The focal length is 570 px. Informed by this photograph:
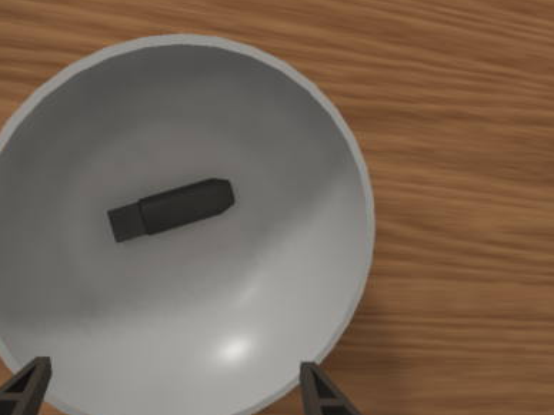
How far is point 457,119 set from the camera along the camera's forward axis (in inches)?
10.12

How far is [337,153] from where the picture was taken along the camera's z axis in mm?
205

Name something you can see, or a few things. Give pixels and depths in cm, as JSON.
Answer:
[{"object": "plug", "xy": [172, 208], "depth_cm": 20.9}, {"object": "bowl", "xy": [187, 287], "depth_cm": 22.7}]

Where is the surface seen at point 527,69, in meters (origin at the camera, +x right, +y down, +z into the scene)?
(0.110, -0.062, 0.264)

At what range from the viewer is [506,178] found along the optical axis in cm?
27.2

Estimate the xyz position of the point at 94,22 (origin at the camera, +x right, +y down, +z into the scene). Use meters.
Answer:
(-0.065, -0.067, 0.197)

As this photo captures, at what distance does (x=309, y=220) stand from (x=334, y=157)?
0.098 feet

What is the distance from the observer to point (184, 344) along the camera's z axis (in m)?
0.22

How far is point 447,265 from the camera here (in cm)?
27.2

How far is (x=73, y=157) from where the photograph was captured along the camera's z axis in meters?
0.20

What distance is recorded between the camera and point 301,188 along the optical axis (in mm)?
222

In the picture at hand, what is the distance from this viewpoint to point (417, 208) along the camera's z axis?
26.0 centimetres

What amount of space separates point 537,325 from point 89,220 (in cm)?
22.2
